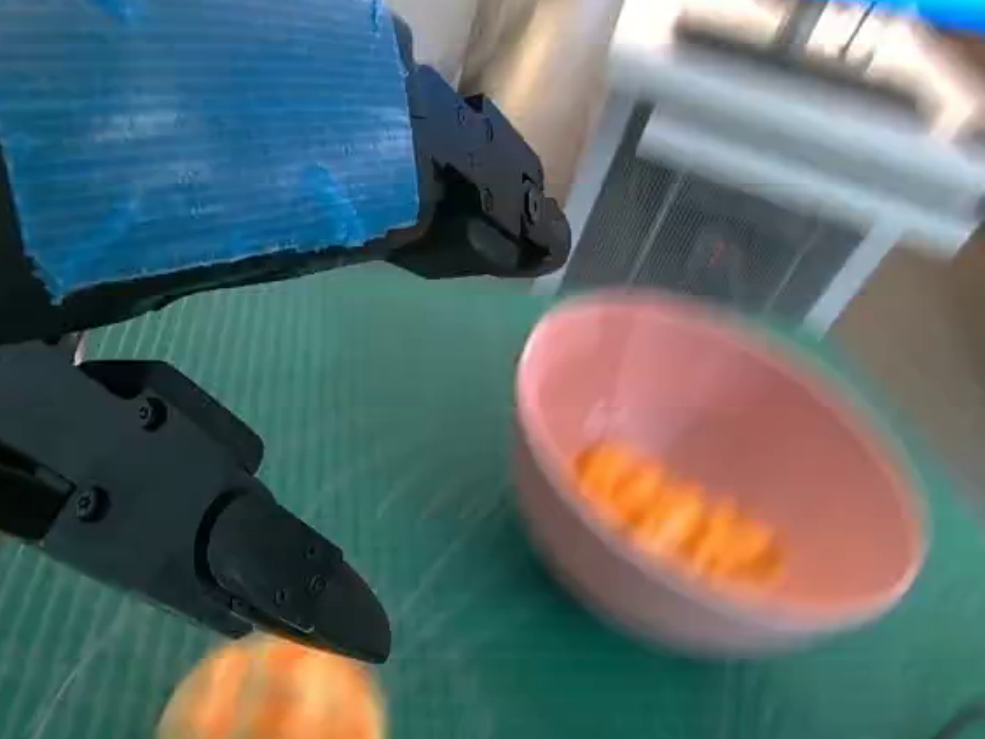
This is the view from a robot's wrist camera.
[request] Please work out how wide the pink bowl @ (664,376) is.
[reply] 18.6 cm
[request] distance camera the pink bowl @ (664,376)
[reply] 40.3 cm
